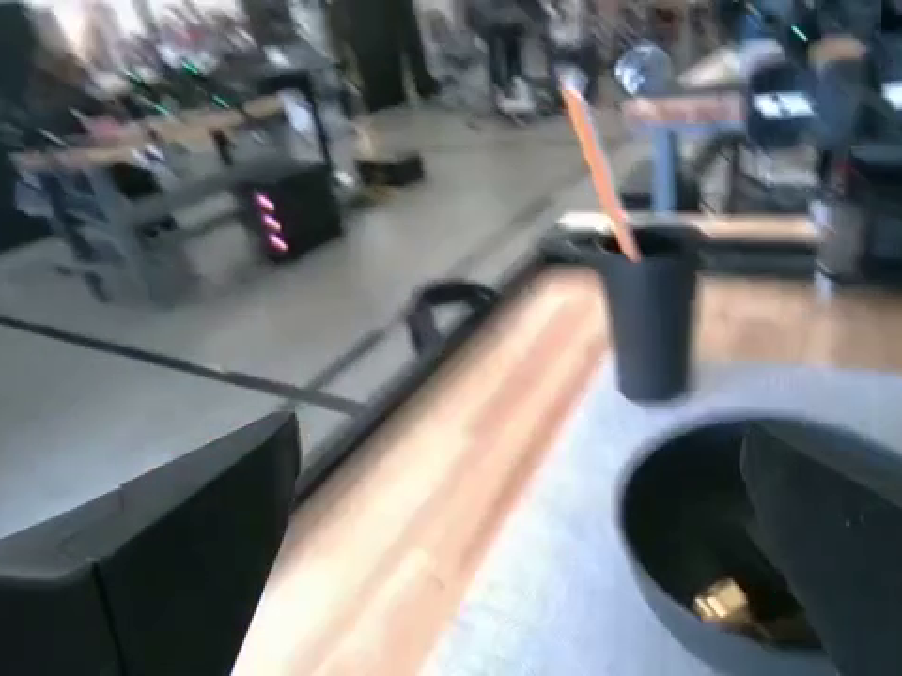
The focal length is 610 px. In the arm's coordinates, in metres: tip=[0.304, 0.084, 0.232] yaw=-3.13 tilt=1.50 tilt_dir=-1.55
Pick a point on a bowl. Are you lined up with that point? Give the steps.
Bowl: pixel (722, 598)
Spot straight below the gripper: below the picture
Gap right in the picture ≈ 0.088 m
Gap up in the picture ≈ 0.138 m
Picture right, in the arm's axes = (cos(yaw), sin(yaw)) = (cos(-3.13), sin(-3.13)) = (-1.000, -0.012)
Picture up, in the arm's axes = (-sin(yaw), cos(yaw)) = (0.012, -1.000)
Move = gap right * picture right + gap up * picture up = 0.088 * (-1.000, -0.012) + 0.138 * (0.012, -1.000) = (-0.086, -0.139) m
Goal = tip + move = (0.304, 0.084) + (-0.086, -0.139) = (0.218, -0.055) m
Length of the move = sqrt((-0.086)^2 + (-0.139)^2) = 0.163 m
Lined up (within 0.02 m)? 0.163 >= 0.02, so no
